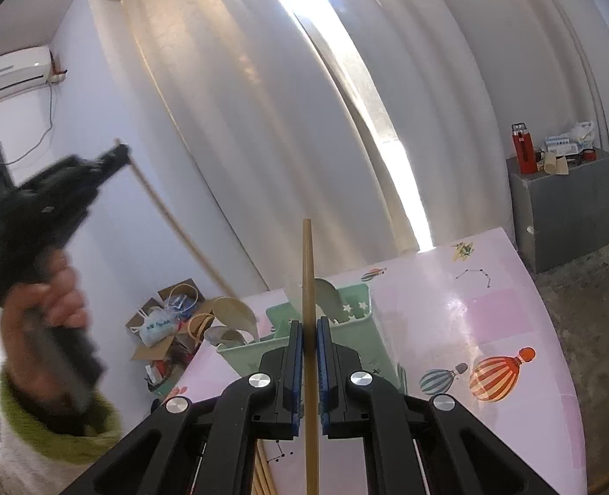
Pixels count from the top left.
Who's farther from the camera here, the table at [485, 315] or the spot at pixel [480, 182]? The spot at pixel [480, 182].
how far away is the green basket at [354, 324] from the camera in this shot 220 millimeters.
Quick one: the spot at pixel [408, 174] nearer the lens than the spot at pixel [211, 185]? Answer yes or no. Yes.
